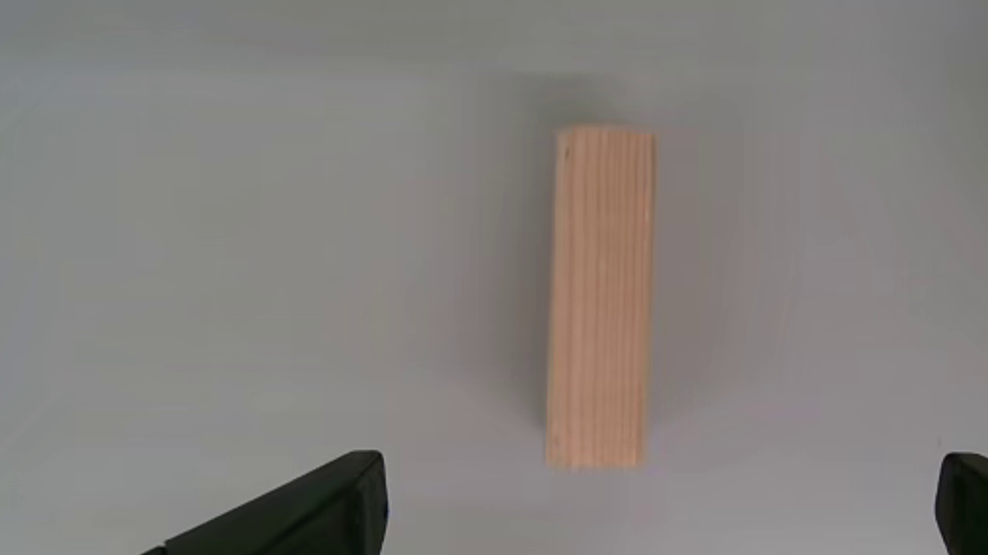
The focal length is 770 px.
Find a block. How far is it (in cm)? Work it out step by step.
Position in the image: (605, 166)
Edge pixels: (595, 465), (607, 126)
Apparent span = √((607 − 595)² + (465 − 126)²) = 339 px
Actual span ≈ 12.0 cm
Distance = focal length × actual span ÷ apparent span = 770 × 12.0 ÷ 339 = 27.3 cm
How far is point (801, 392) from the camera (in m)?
0.34
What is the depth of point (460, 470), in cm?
33.5
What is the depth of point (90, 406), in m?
0.33
